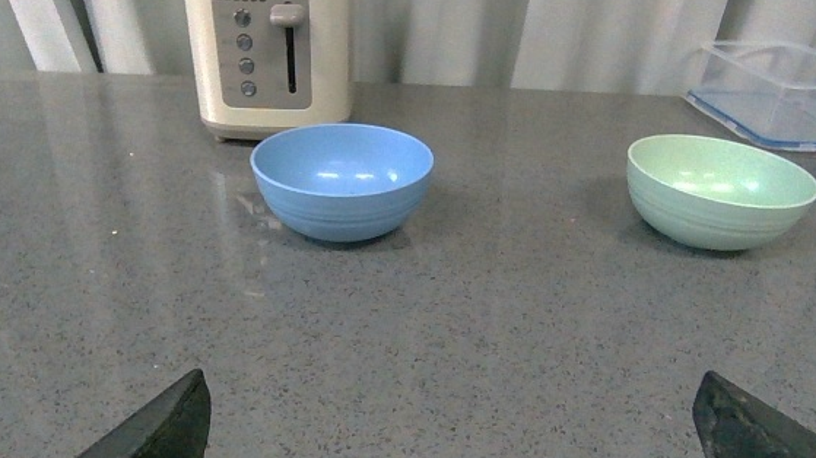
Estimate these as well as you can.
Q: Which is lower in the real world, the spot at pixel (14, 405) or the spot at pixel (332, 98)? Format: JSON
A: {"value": "spot at pixel (14, 405)"}
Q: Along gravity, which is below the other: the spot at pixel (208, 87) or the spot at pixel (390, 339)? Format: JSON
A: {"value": "spot at pixel (390, 339)"}
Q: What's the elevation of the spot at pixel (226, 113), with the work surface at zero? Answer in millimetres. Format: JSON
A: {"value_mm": 41}
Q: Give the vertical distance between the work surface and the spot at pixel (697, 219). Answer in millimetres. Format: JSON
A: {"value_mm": 35}
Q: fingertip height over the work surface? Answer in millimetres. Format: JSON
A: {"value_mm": 144}
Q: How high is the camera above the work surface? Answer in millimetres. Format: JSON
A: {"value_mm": 216}
